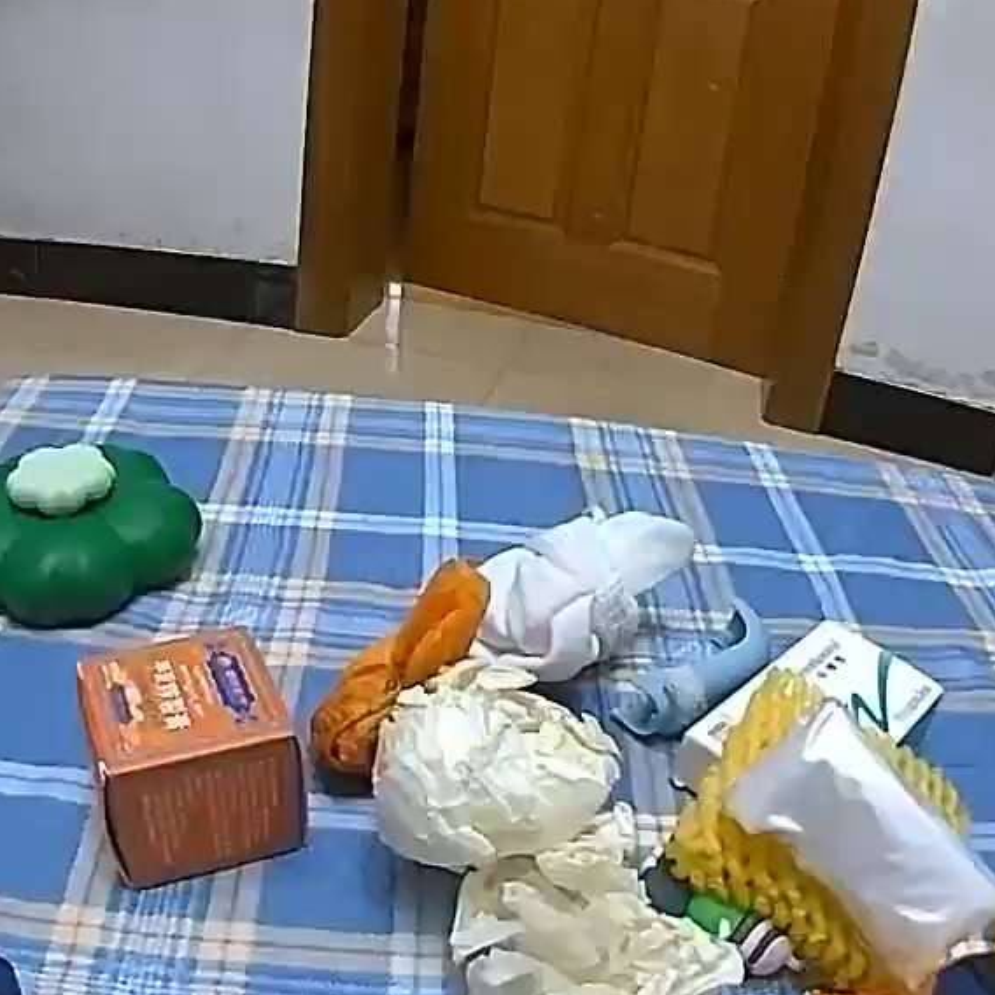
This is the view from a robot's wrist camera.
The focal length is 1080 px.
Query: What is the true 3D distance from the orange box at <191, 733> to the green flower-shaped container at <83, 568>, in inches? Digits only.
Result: 4.5
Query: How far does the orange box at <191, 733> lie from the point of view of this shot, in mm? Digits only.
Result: 249
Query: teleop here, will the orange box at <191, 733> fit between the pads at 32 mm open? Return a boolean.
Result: false
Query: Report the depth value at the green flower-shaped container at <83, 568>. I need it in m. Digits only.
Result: 0.335
